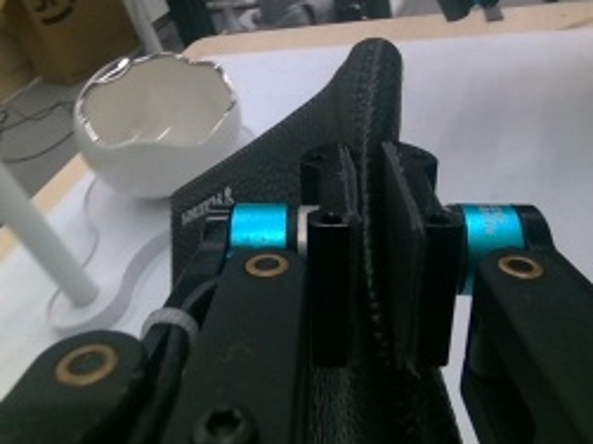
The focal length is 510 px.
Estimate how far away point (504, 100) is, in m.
0.469
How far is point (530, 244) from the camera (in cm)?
8.4
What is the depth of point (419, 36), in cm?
62.4
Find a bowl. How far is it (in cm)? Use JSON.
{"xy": [157, 105], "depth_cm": 47.5}
